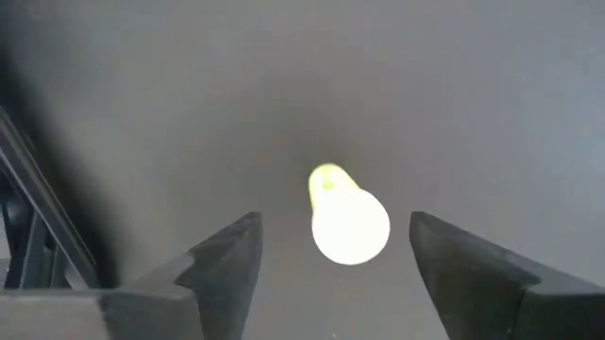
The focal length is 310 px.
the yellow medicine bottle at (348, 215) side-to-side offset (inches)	right 0.2
